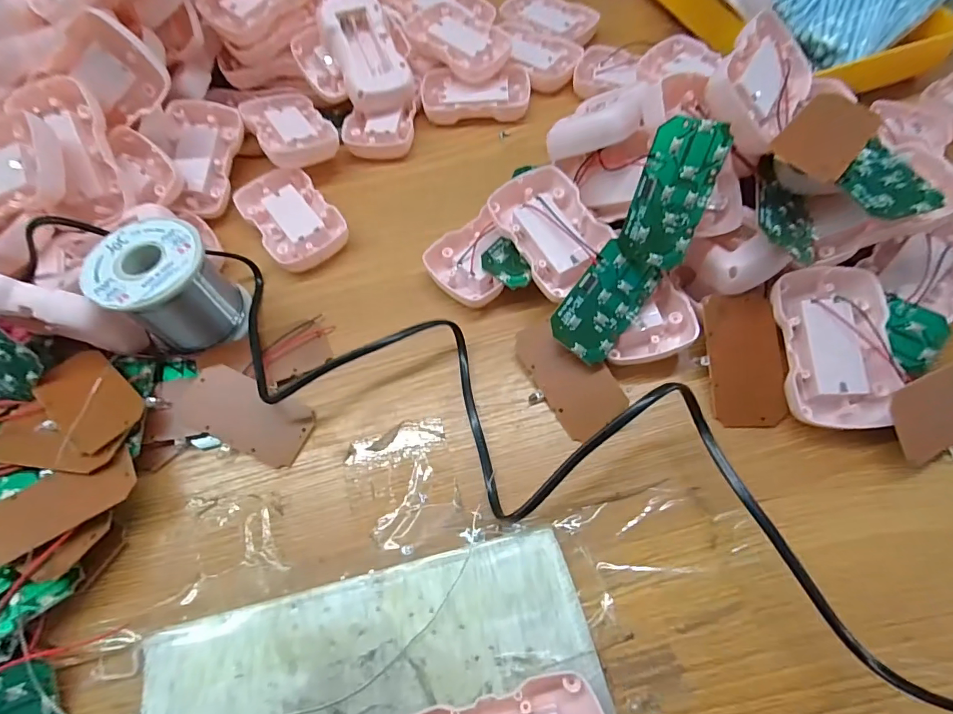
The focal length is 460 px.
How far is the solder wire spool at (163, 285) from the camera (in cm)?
27.1
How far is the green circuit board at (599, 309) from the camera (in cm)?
25.9
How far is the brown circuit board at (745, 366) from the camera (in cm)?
25.9
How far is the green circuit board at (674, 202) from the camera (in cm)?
24.4
